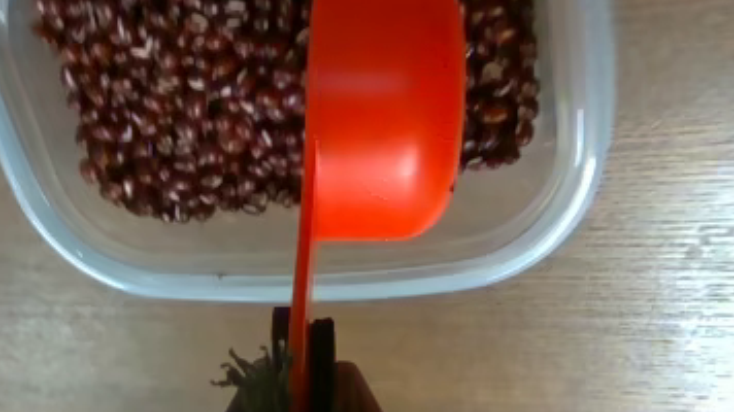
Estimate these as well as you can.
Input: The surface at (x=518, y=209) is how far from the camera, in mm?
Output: 176
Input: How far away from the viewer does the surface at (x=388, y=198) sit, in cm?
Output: 11.6
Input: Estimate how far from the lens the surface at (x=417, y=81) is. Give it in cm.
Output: 11.1
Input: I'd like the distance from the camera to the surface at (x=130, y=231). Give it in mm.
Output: 211
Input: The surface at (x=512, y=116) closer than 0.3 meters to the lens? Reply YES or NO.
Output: YES
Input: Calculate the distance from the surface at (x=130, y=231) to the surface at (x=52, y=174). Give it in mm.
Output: 32
